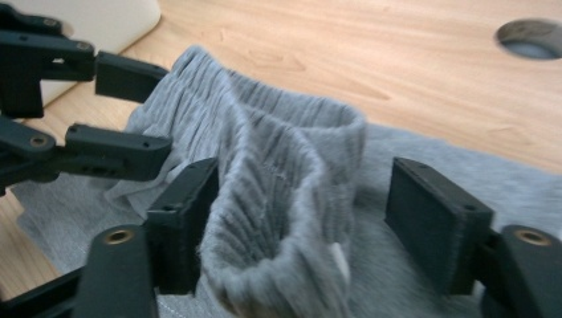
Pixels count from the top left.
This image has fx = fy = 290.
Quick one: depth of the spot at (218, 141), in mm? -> approximately 117 millimeters
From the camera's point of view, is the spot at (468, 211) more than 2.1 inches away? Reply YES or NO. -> YES
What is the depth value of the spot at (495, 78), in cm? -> approximately 19.5 centimeters
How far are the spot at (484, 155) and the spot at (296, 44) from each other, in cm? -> approximately 17.4 centimeters
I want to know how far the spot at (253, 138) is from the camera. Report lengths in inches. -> approximately 4.3 inches
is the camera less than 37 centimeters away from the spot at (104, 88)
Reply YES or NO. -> YES
